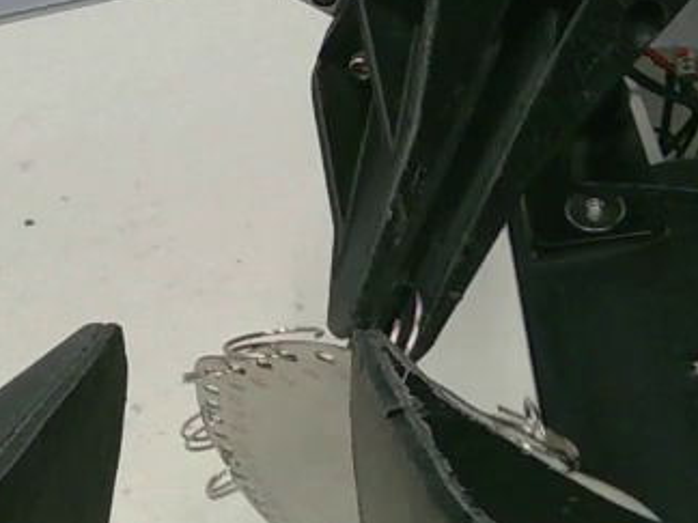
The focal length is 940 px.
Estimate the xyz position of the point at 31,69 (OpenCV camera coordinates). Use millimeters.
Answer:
(-252, -152, 715)

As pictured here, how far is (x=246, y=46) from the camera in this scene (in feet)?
2.222

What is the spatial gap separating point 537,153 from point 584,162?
0.366 meters

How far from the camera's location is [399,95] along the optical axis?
0.652ft

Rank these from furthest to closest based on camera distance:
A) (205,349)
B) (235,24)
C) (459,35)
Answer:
(235,24) > (205,349) > (459,35)

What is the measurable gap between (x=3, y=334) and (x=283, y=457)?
0.407 meters

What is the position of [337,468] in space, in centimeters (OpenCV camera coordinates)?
(-0.3, 4.2, 19.2)

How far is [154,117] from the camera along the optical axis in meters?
0.646

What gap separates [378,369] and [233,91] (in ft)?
1.795

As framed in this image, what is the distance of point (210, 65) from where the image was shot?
671mm

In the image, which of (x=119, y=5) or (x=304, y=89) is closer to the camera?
(x=304, y=89)

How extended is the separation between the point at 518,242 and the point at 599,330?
7.2 cm

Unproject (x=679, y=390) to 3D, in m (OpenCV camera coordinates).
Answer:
(0.151, 0.059, 0.446)

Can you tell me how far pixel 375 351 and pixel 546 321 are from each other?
1.198ft

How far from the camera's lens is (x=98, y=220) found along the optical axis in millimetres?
593

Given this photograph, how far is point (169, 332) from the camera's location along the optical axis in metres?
0.526

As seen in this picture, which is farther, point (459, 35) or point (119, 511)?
point (119, 511)

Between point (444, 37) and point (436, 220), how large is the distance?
0.036 m

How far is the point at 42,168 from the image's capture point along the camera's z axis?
0.637m

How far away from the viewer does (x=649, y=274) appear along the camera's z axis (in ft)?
1.600

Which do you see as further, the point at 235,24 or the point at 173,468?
the point at 235,24

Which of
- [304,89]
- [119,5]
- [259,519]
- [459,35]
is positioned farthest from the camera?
[119,5]

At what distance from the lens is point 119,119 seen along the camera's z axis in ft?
2.148
